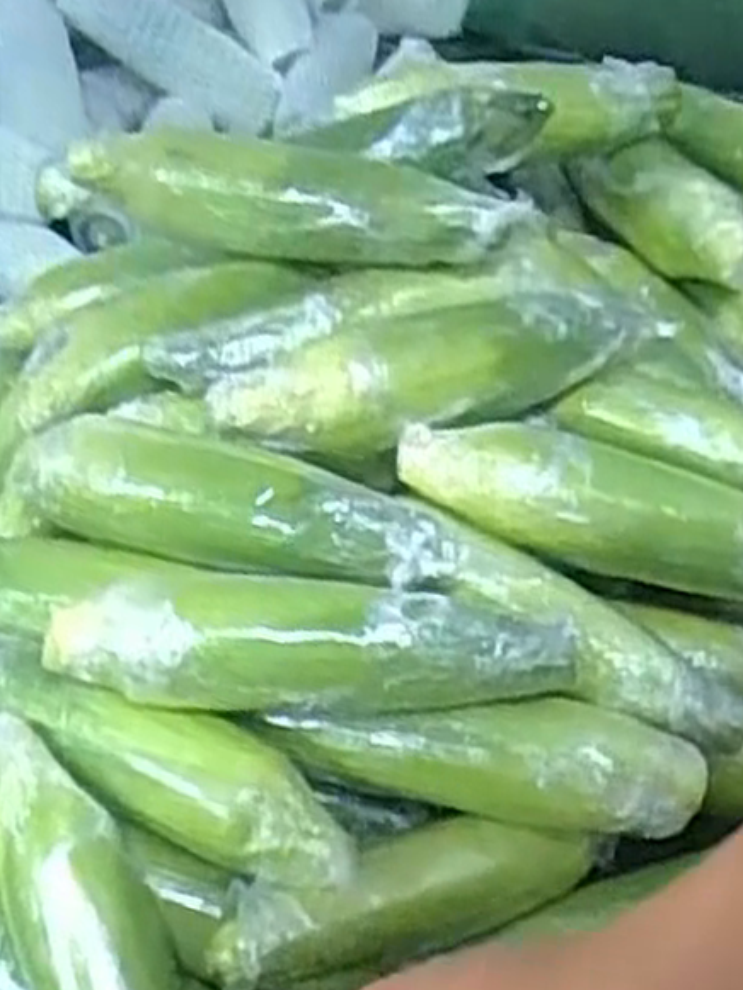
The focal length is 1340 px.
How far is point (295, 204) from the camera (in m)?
0.66
